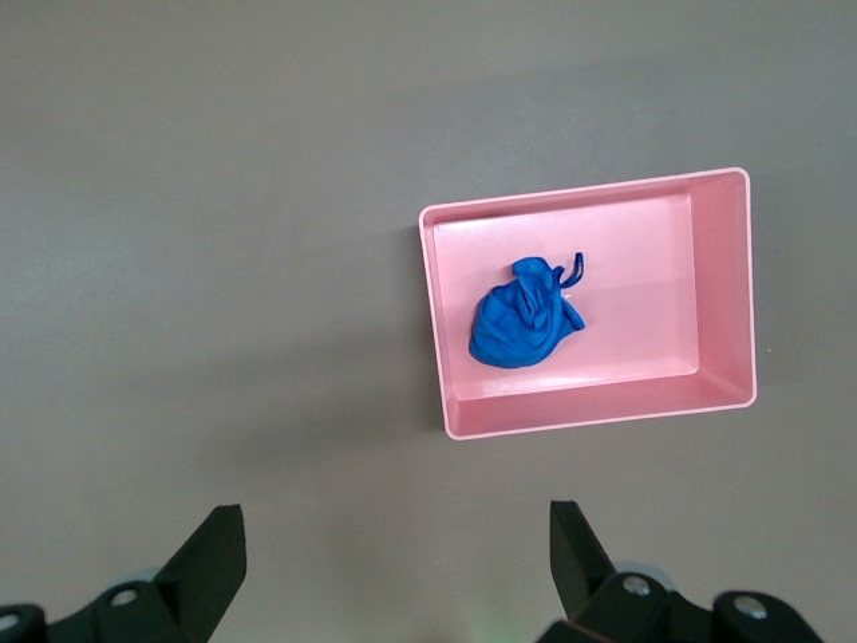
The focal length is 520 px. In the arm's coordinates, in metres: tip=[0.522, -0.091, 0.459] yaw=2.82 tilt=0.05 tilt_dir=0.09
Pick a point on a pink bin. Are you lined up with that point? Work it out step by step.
Pink bin: at (437, 334)
Where the gripper would land: (433, 332)
Offset right in the picture ≈ 0.003 m
Offset up in the picture ≈ -0.003 m
Picture right, in the arm's axes = (cos(yaw), sin(yaw)) = (cos(2.82), sin(2.82)) = (-0.949, 0.316)
Picture up, in the arm's axes = (-sin(yaw), cos(yaw)) = (-0.316, -0.949)
Move = offset right × picture right + offset up × picture up = 0.003 × (-0.949, 0.316) + (-0.003) × (-0.316, -0.949) = (-0.002, 0.004) m
Target = tip + move = (0.522, -0.091) + (-0.002, 0.004) = (0.520, -0.087) m
Distance to move = √((-0.002)² + 0.004²) = 0.004 m
Lined up (within 0.02 m)? 0.004 < 0.02, so yes
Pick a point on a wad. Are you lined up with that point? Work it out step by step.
Wad: at (522, 316)
Where the gripper would land: (433, 332)
Offset right in the picture ≈ 0.098 m
Offset up in the picture ≈ 0.009 m
Picture right, in the arm's axes = (cos(yaw), sin(yaw)) = (cos(2.82), sin(2.82)) = (-0.949, 0.316)
Picture up, in the arm's axes = (-sin(yaw), cos(yaw)) = (-0.316, -0.949)
Move = offset right × picture right + offset up × picture up = 0.098 × (-0.949, 0.316) + 0.009 × (-0.316, -0.949) = (-0.096, 0.022) m
Target = tip + move = (0.522, -0.091) + (-0.096, 0.022) = (0.426, -0.069) m
Distance to move = √((-0.096)² + 0.022²) = 0.098 m
Lined up (within 0.02 m)? 0.098 ≥ 0.02, so no
